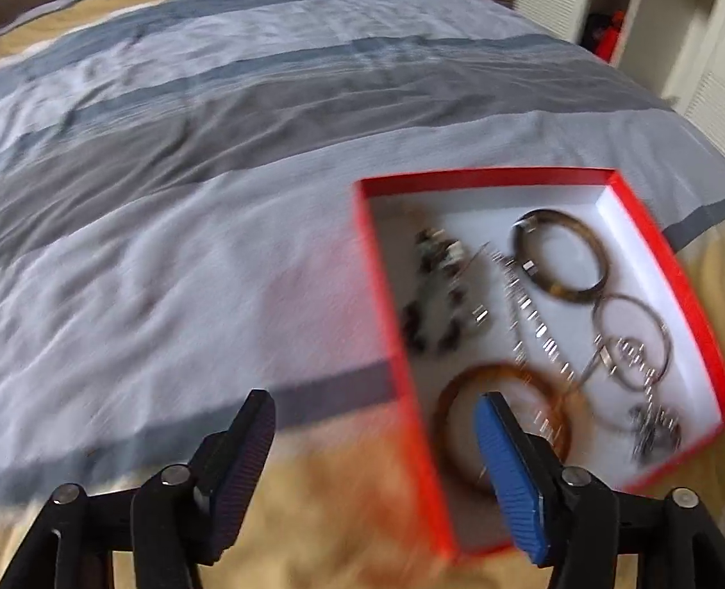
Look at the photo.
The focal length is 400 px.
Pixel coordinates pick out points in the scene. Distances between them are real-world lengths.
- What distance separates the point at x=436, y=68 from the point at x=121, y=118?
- 37 cm
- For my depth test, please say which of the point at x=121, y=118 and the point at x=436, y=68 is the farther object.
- the point at x=436, y=68
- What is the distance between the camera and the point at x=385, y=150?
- 30 cm
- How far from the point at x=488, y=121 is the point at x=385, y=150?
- 11 cm
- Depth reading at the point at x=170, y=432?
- 17 cm
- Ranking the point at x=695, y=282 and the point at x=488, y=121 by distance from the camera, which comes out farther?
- the point at x=488, y=121
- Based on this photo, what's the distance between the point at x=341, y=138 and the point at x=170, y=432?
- 25 cm
